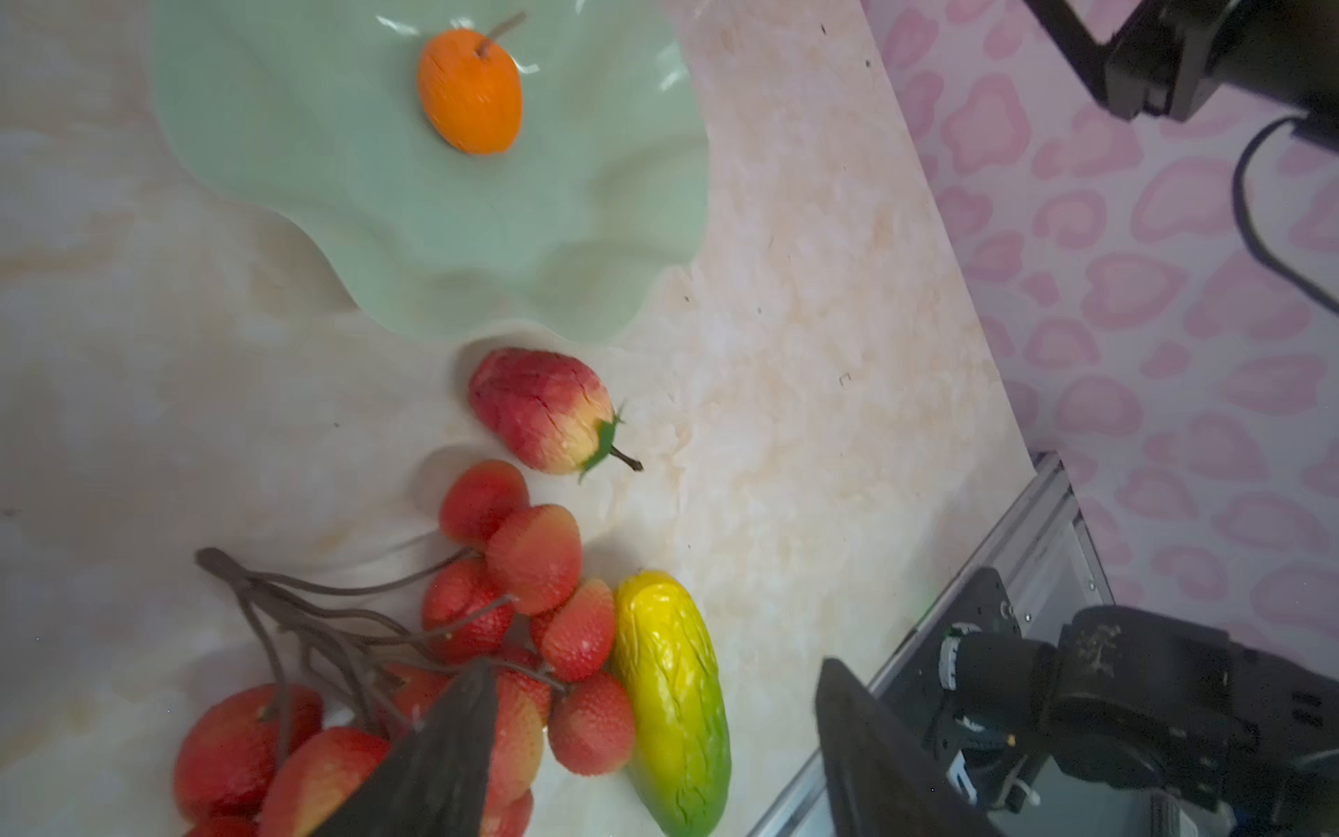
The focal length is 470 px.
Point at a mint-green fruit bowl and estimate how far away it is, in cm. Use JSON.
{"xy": [541, 234], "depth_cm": 26.0}
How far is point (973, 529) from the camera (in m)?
0.431
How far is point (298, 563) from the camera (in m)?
0.186
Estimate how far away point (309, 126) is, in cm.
20.3
